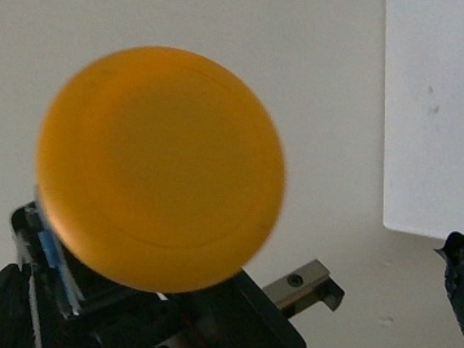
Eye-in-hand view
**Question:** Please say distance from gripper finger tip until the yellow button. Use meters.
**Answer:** 0.033 m

